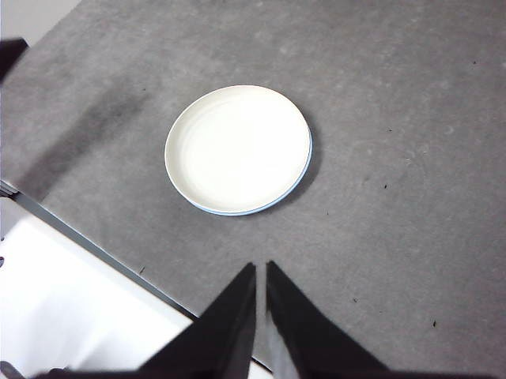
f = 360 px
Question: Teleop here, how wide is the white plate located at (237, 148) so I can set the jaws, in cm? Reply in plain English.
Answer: Looks like 20.1 cm.

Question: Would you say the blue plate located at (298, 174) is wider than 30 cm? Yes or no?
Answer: no

